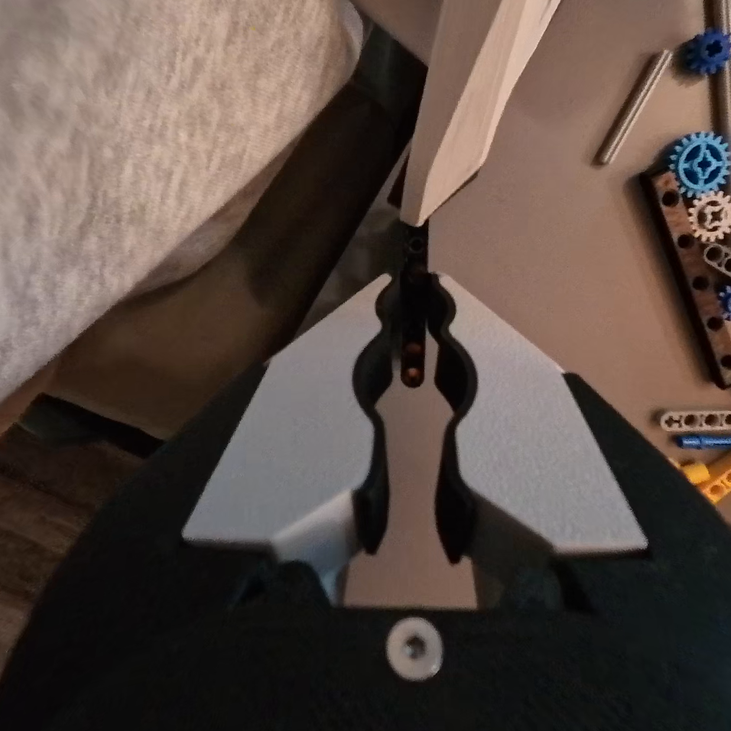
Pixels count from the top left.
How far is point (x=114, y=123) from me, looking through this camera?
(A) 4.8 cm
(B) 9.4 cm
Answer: (B)
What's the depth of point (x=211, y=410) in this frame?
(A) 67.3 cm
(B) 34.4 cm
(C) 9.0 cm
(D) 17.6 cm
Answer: (C)
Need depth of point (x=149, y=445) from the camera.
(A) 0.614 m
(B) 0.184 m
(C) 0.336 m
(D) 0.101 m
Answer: (C)
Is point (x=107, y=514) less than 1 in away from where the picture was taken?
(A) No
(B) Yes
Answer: (A)
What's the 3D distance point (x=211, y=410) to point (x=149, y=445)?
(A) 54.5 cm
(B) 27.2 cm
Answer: (B)
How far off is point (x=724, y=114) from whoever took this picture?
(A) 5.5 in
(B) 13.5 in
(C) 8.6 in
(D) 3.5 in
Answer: (A)
